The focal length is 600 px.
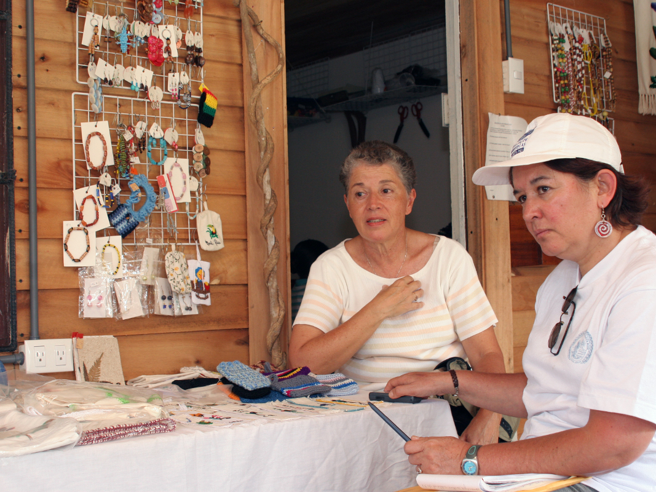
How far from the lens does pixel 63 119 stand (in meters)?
1.89

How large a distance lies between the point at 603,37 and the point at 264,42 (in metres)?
1.83

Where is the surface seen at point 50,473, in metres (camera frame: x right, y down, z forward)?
(-0.43, 0.35, 0.93)

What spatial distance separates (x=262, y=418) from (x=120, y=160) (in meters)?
1.10

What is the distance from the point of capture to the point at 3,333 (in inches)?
69.9

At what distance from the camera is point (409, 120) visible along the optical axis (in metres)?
4.24

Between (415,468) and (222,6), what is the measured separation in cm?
168

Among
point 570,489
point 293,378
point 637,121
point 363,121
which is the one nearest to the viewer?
point 570,489

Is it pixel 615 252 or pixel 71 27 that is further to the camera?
pixel 71 27

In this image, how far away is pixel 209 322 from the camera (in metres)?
2.10

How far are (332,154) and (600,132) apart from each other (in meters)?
3.55

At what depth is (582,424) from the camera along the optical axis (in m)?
1.11

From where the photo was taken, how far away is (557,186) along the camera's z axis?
1.16 metres

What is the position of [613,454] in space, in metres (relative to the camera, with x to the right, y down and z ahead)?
(0.47, 0.34, 0.98)

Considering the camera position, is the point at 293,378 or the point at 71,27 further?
the point at 71,27

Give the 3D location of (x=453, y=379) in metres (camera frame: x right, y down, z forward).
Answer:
(0.30, 0.32, 1.45)

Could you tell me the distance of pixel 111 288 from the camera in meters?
1.91

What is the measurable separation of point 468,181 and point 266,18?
1097 millimetres

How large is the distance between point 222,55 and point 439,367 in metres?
1.33

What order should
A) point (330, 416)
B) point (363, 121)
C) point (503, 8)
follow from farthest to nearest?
point (363, 121)
point (503, 8)
point (330, 416)

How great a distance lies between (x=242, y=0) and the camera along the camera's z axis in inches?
84.5

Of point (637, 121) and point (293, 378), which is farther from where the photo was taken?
point (637, 121)

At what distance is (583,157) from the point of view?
113 cm
